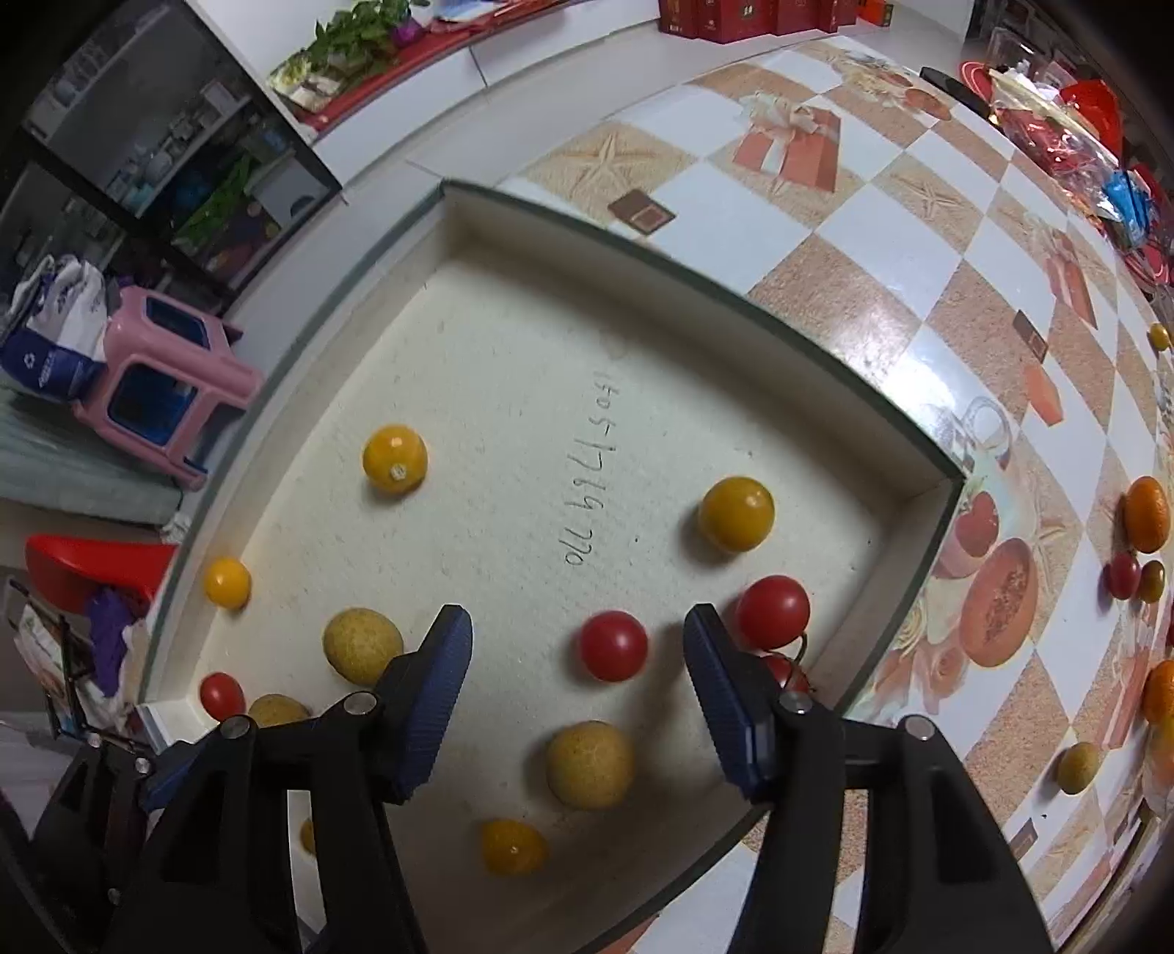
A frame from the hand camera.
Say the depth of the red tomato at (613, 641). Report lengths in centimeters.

The red tomato at (613, 641) is at a depth of 11.7 centimeters.

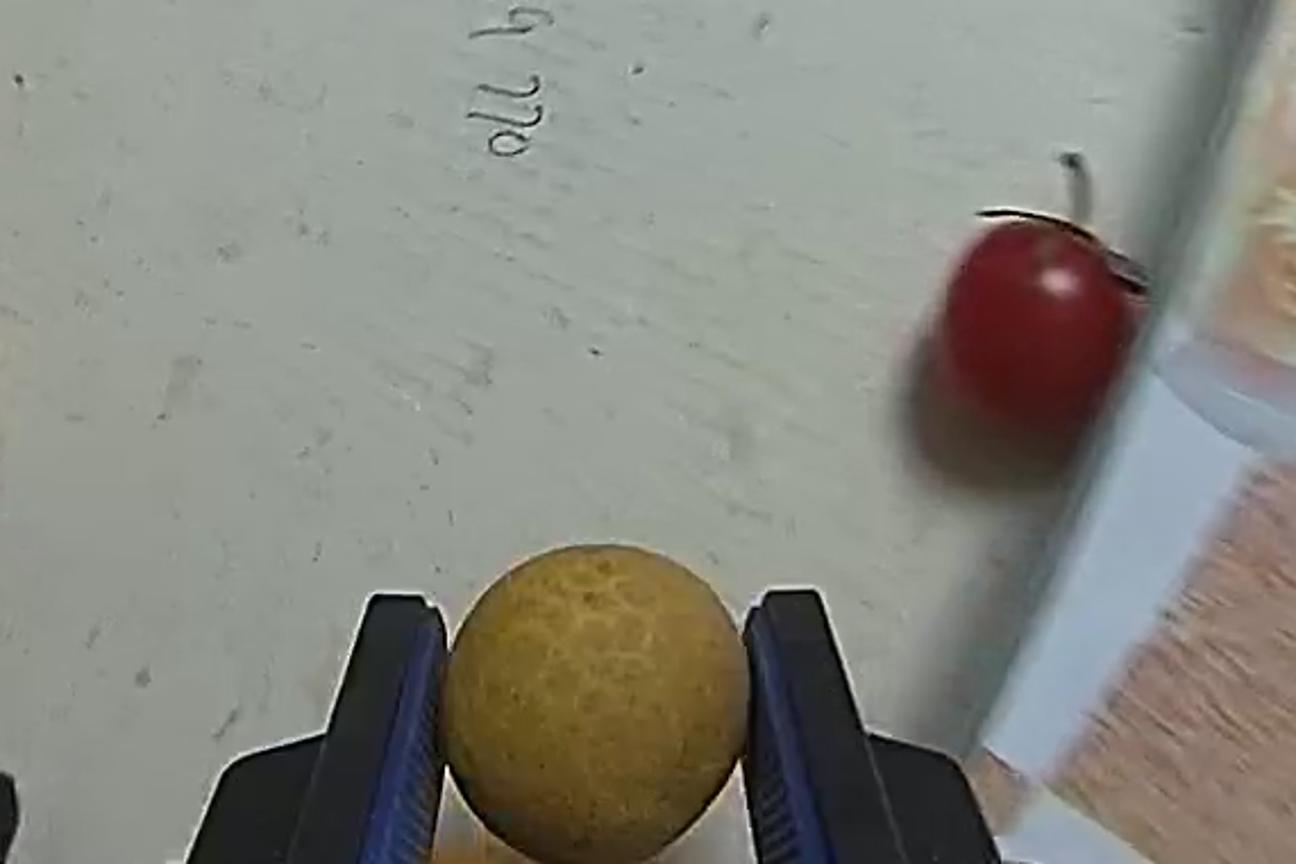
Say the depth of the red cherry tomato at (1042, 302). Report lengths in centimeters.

The red cherry tomato at (1042, 302) is at a depth of 14.6 centimeters.

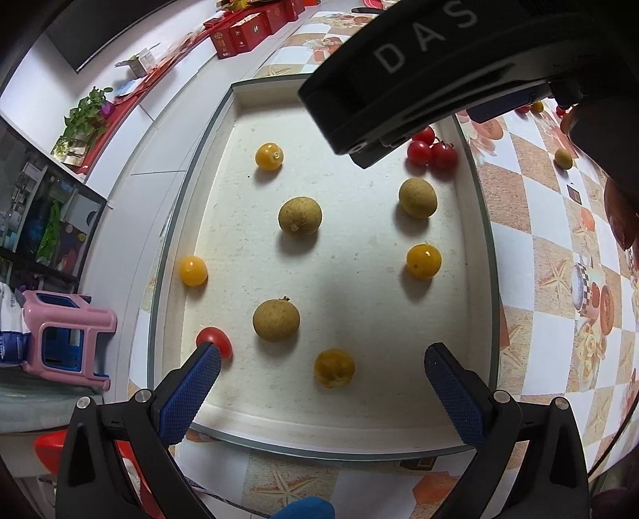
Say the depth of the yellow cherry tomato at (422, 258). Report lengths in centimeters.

The yellow cherry tomato at (422, 258) is at a depth of 13.9 centimeters.

